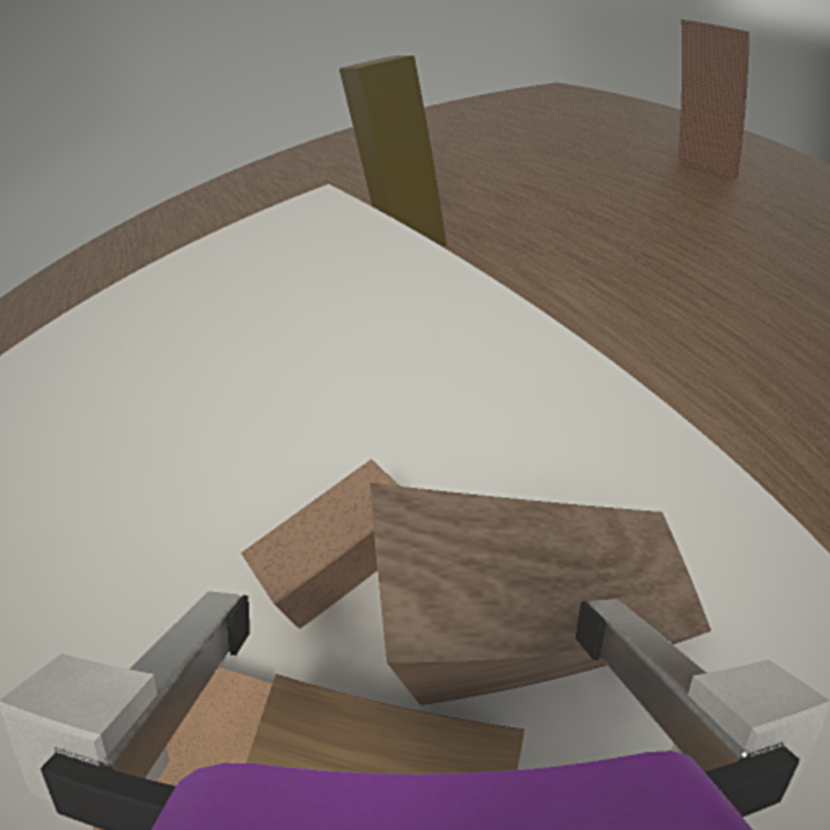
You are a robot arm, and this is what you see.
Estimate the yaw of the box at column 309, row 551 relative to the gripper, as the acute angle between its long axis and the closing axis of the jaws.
39°
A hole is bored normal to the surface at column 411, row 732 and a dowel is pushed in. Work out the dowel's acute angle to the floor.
77°
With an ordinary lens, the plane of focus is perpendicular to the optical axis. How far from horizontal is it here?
44°
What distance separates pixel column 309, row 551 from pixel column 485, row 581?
7 cm
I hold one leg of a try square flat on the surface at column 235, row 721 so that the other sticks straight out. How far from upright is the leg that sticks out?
0°
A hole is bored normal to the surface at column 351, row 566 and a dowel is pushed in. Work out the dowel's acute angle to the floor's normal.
90°
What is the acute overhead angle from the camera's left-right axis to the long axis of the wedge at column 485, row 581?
8°
